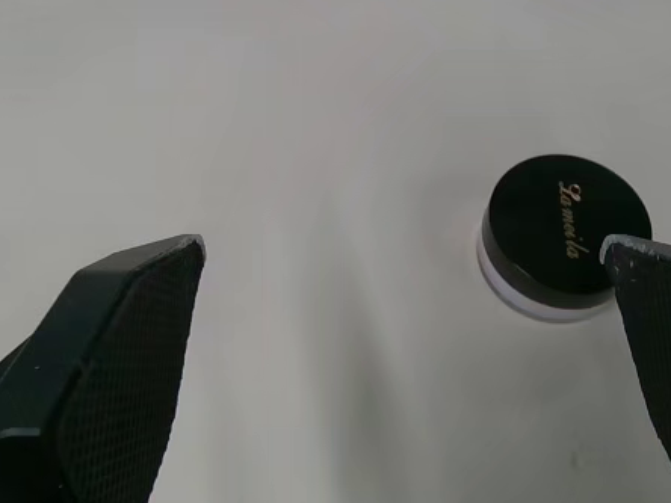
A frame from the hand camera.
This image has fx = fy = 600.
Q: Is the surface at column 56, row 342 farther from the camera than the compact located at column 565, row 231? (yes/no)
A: no
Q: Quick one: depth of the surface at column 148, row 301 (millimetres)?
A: ~77 mm
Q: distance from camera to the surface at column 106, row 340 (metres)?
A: ~0.066 m
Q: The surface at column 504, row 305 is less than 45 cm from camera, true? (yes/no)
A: yes
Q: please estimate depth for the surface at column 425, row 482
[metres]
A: ~0.180 m
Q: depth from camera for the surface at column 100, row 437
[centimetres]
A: ~6.5 cm
